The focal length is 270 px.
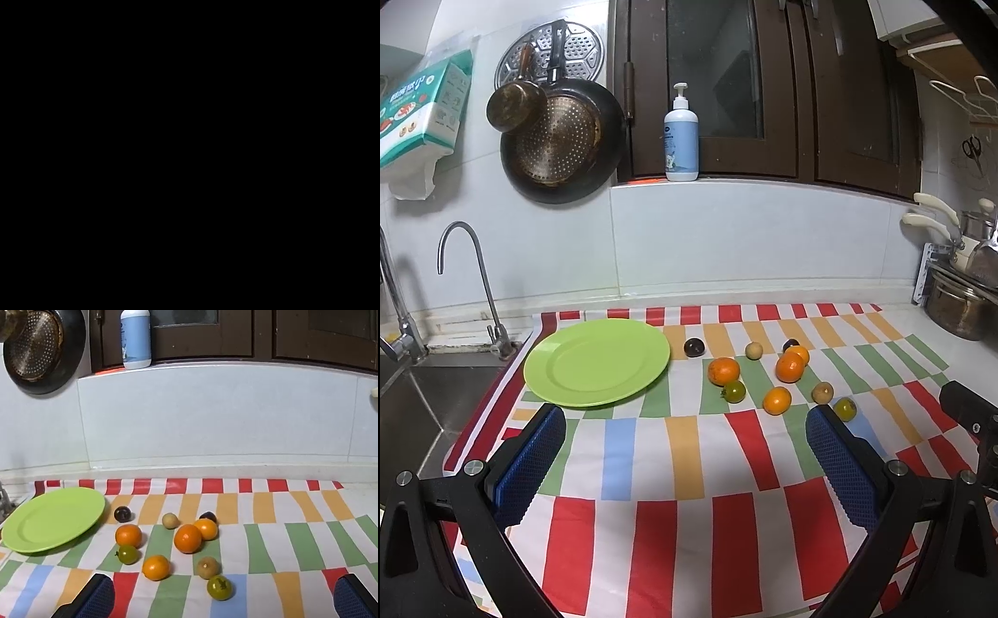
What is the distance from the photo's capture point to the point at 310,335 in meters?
0.494

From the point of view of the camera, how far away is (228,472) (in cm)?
53.8

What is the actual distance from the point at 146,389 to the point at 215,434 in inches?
6.52

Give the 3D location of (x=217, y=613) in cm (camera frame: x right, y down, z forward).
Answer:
(2.8, 16.0, 25.3)

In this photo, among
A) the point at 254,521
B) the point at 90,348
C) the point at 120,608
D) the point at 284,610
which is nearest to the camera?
the point at 284,610

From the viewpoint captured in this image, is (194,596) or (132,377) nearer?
(194,596)

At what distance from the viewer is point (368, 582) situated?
25.4 cm

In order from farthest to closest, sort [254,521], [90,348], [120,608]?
1. [90,348]
2. [254,521]
3. [120,608]

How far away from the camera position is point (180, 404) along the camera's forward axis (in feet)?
1.690

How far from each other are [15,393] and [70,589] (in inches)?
18.89

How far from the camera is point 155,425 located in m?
0.534

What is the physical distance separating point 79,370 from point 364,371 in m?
0.638

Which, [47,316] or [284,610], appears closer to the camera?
[284,610]

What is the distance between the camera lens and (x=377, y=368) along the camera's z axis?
1.626ft

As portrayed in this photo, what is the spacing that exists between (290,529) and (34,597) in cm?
39.2

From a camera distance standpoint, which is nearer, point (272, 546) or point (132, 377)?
point (272, 546)

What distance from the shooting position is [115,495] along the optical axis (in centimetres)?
53.8

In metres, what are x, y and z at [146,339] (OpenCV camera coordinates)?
(-0.091, -0.249, 0.488)

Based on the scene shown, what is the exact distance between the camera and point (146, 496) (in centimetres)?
52.4

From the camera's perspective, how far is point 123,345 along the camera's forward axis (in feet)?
1.605

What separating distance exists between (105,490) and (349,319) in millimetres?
675

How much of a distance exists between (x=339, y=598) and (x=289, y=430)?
0.466 meters

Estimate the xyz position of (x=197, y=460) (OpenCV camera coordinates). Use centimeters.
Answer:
(1.8, -0.7, 55.2)
